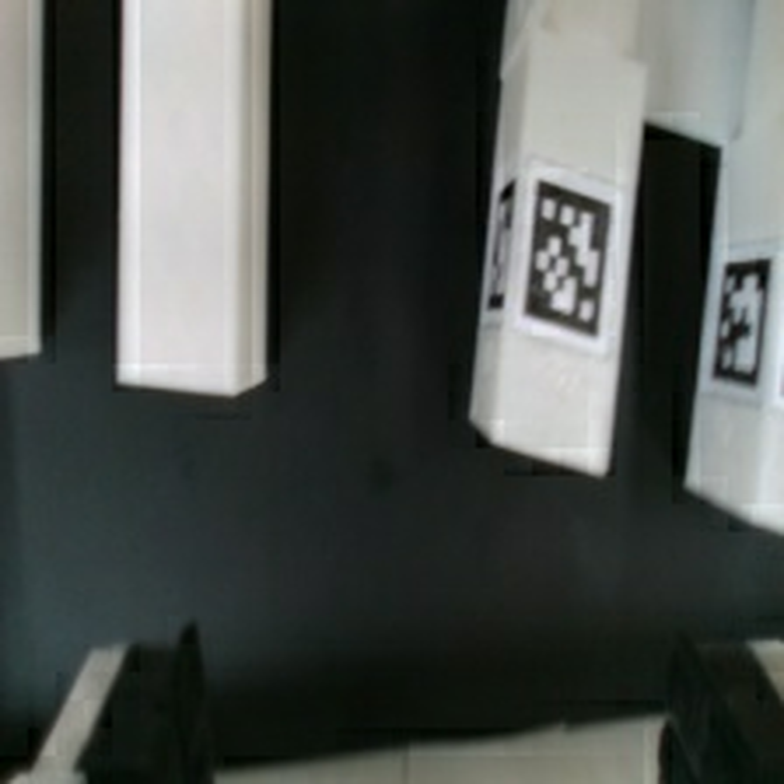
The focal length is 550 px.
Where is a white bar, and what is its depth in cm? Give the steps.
Pixel: (194, 187)
Edges: (124, 197), (264, 197)
Span in pixels = 264 - 124 = 140 px
Actual span: about 3.6 cm
Distance from the camera = focal length * actual span / span in pixels = 550 * 3.6 / 140 = 14.1 cm
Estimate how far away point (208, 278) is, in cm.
14.2
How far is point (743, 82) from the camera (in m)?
0.163
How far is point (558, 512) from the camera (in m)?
0.174
